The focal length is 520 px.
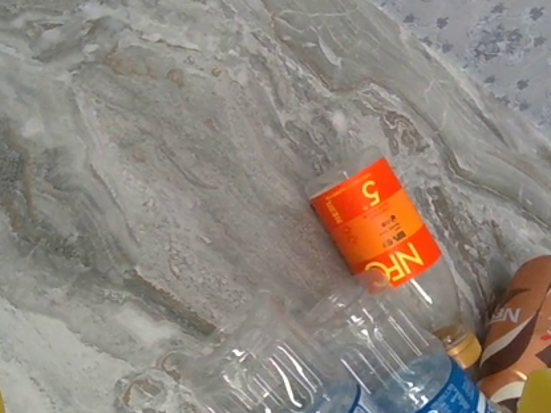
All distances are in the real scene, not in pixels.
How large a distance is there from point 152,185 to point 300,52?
0.635 ft

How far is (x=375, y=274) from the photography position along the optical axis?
327mm

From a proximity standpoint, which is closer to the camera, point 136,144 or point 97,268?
point 97,268

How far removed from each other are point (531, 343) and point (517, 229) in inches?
5.94

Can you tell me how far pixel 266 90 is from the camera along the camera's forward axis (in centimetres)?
40.9

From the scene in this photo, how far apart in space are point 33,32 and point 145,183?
12.4 centimetres

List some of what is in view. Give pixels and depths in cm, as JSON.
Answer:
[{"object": "orange bottle", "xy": [379, 231], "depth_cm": 33.4}]

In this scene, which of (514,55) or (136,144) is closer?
(136,144)

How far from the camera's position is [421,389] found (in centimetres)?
29.7

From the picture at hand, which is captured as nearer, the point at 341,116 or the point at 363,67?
the point at 341,116

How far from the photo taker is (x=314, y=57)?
45.1 centimetres

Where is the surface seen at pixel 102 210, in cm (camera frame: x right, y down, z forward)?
(-10.3, 0.2, 30.7)

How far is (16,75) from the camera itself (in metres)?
0.312

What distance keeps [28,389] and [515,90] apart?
0.553m

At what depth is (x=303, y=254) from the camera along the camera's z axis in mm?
365

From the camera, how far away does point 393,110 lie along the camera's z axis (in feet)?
1.553

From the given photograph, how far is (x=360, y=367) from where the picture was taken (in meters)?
0.294

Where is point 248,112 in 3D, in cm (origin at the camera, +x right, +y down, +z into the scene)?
(-2.0, -7.1, 39.1)
